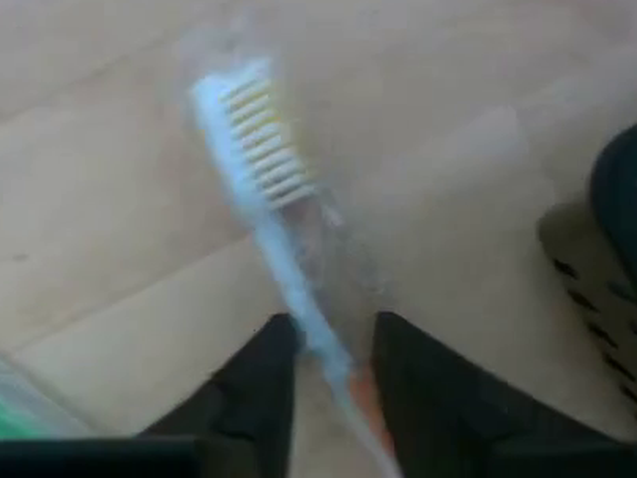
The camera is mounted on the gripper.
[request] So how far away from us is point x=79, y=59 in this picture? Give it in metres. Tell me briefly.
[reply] The range from the camera to point x=79, y=59 is 0.10 metres.
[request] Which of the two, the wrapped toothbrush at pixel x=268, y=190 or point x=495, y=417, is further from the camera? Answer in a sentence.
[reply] For the wrapped toothbrush at pixel x=268, y=190 versus point x=495, y=417, the deeper object is the wrapped toothbrush at pixel x=268, y=190.
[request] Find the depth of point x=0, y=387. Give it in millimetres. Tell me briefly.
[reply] Point x=0, y=387 sits 102 millimetres from the camera.
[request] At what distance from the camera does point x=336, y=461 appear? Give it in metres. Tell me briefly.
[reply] Along the camera's viewing axis, point x=336, y=461 is 0.11 metres out.
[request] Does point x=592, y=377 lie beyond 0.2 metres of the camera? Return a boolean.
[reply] False
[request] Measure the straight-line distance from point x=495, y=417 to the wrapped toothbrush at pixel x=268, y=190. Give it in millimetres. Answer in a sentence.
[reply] The estimated distance from the wrapped toothbrush at pixel x=268, y=190 to point x=495, y=417 is 60 millimetres.
